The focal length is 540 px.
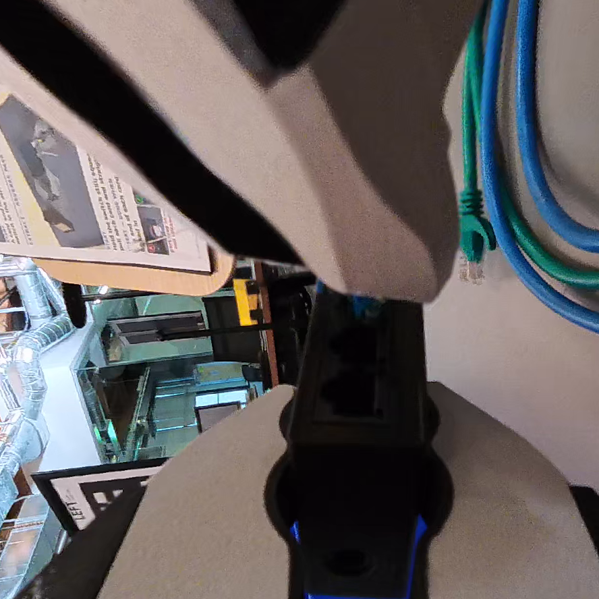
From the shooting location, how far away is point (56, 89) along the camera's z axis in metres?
0.086

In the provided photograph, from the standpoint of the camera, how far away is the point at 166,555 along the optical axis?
0.248ft

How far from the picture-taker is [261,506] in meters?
0.084

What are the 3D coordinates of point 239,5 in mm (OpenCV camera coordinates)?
(-3, -18, 43)

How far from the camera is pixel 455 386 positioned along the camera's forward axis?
0.303 m

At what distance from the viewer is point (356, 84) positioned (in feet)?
0.172

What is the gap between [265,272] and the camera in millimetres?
2468

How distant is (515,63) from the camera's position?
0.229m

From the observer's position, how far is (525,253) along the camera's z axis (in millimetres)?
211

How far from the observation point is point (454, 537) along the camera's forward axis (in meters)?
0.074
